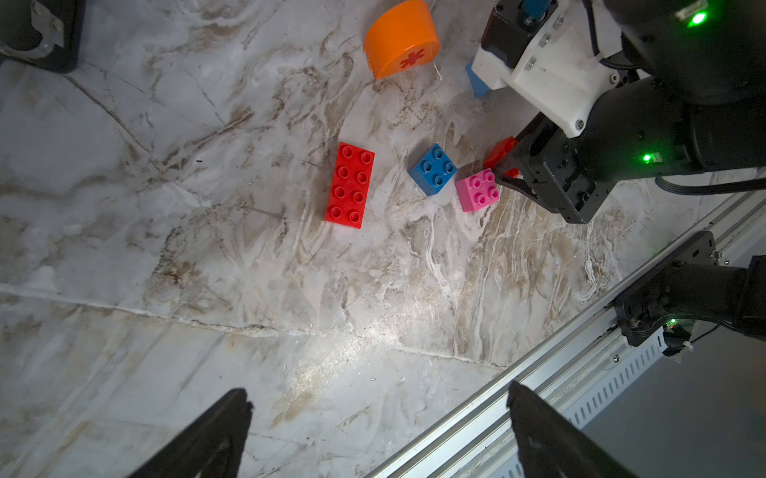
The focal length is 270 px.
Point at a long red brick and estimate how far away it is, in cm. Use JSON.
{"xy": [350, 184], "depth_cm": 22.9}
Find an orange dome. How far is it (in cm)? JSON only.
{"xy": [401, 38], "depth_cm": 22.1}
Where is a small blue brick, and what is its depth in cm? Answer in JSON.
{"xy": [433, 167], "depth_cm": 25.0}
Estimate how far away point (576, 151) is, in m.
0.189
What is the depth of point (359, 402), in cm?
26.0
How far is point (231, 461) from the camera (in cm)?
8.3
